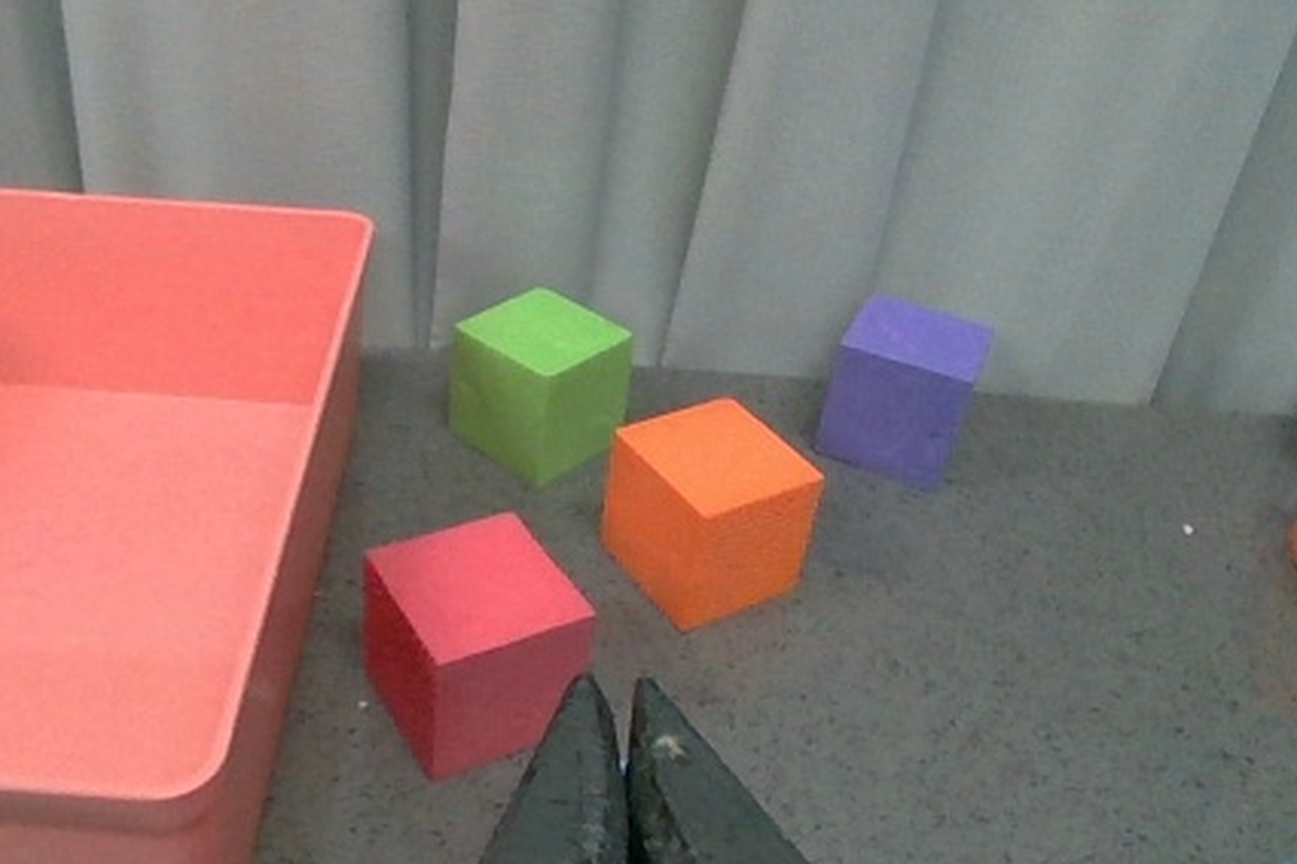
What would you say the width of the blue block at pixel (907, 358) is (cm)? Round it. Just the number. 6
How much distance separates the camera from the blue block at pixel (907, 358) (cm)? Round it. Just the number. 56
